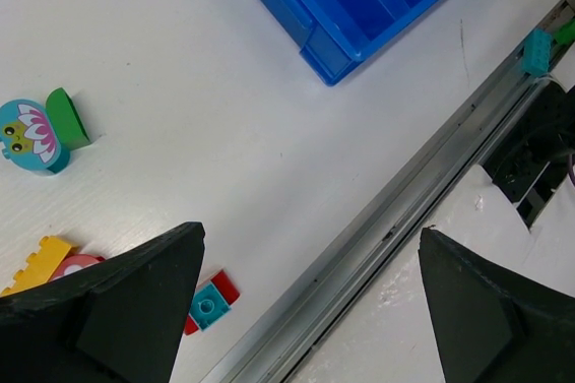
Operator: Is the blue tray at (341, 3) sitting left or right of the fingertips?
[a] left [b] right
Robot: b
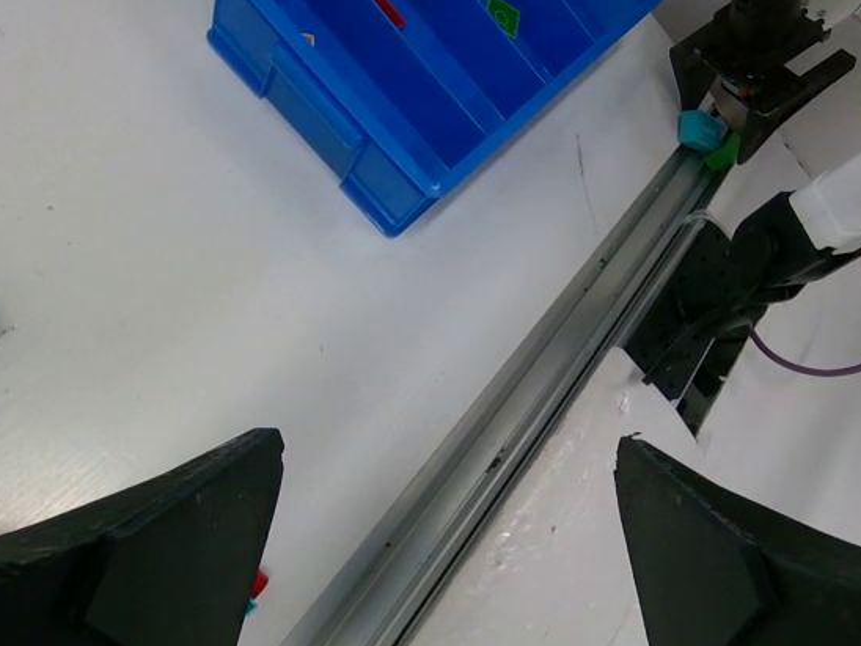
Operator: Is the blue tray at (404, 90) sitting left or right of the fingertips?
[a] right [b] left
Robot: b
